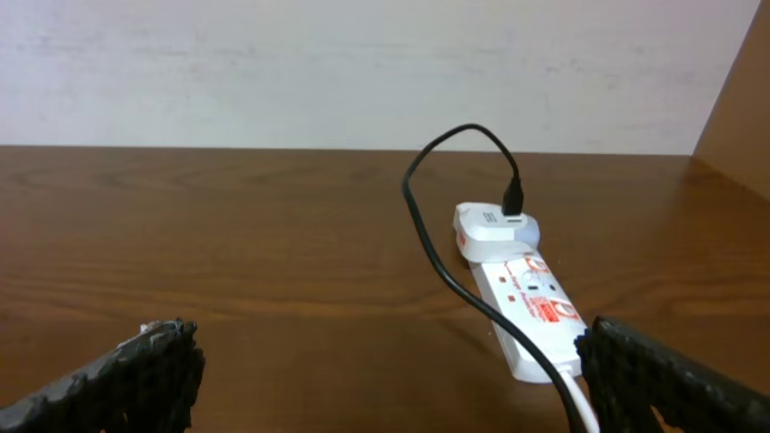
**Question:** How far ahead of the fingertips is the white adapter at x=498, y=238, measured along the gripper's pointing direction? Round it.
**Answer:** 22 centimetres

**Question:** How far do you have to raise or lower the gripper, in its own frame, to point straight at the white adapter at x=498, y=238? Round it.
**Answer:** down by 9 centimetres

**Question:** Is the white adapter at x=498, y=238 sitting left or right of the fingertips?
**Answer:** right

